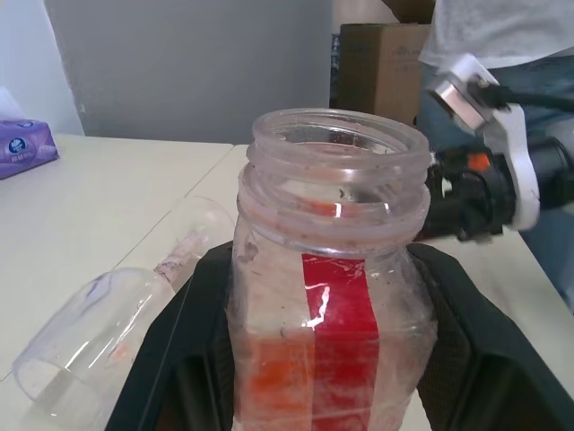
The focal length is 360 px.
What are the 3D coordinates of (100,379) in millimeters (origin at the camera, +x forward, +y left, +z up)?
(229, 122, -106)

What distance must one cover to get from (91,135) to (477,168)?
0.85 meters

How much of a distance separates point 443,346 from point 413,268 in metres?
0.02

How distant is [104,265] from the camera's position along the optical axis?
1.128ft

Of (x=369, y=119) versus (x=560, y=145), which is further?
(x=560, y=145)

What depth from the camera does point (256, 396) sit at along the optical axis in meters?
0.07

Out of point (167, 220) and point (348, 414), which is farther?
point (167, 220)

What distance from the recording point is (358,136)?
84 millimetres

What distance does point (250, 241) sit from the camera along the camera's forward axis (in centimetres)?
7.2

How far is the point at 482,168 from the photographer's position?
0.21 metres

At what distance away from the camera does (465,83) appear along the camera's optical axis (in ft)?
0.66

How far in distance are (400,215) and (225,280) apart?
0.04 m

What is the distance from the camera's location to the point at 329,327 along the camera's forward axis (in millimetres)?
61

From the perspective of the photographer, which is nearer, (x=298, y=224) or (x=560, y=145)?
(x=298, y=224)

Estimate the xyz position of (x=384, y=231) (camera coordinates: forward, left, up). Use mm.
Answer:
(65, -18, -3)

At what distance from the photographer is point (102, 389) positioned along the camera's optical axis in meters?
0.23

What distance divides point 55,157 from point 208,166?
0.28m
